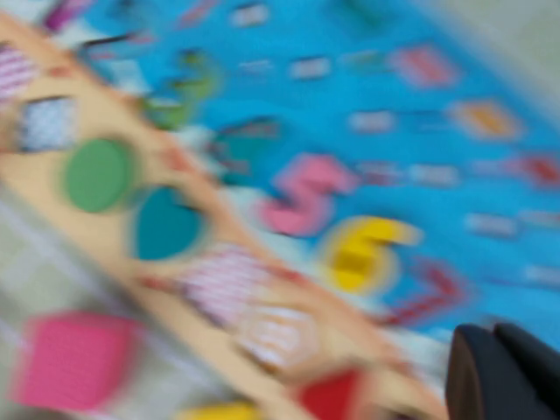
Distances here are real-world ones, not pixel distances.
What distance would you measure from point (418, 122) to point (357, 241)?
74 millimetres

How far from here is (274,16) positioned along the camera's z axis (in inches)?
11.67

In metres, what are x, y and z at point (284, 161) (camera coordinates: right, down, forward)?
(0.007, -0.030, 0.291)

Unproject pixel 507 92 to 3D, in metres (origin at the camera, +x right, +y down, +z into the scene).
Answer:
(0.132, -0.069, 0.299)

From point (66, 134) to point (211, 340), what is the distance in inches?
5.29

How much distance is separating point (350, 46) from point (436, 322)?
0.159 metres

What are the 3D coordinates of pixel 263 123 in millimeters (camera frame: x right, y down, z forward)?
(-5, -51, 292)

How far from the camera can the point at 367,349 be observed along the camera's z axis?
286 mm

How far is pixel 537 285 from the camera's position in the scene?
0.291m

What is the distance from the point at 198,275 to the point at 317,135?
0.101 metres

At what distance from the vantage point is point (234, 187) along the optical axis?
0.289m

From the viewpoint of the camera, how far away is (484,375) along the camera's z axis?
0.294ft

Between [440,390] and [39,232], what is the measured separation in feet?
0.757

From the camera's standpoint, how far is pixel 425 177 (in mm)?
294

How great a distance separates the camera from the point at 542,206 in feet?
0.966

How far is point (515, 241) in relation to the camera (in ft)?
0.956

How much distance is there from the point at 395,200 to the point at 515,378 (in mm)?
208

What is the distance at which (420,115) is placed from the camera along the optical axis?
0.971ft
